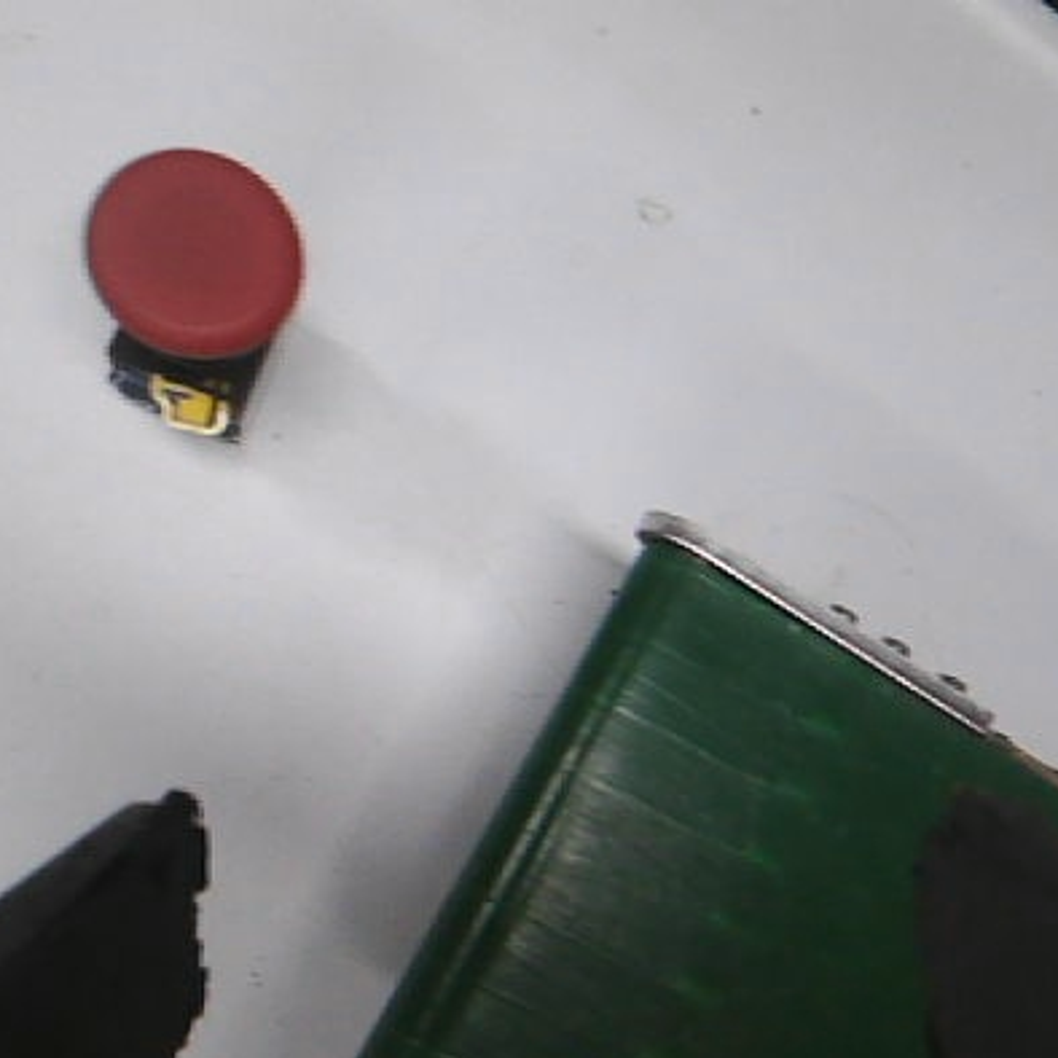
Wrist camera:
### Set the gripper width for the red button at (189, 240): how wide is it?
Best guess: 0.037 m.

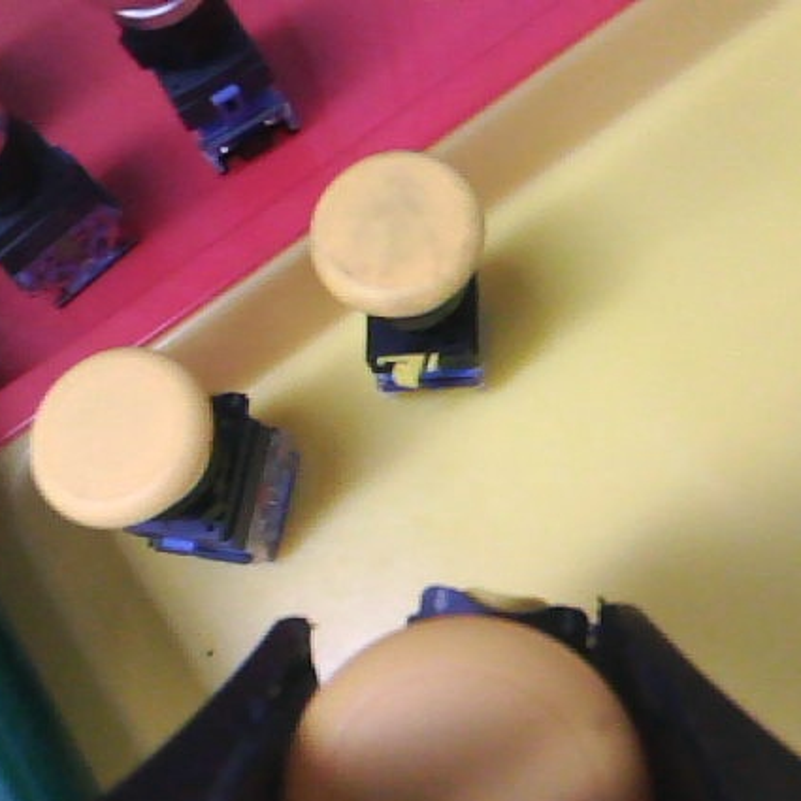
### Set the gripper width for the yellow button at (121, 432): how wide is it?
Best guess: 0.037 m.

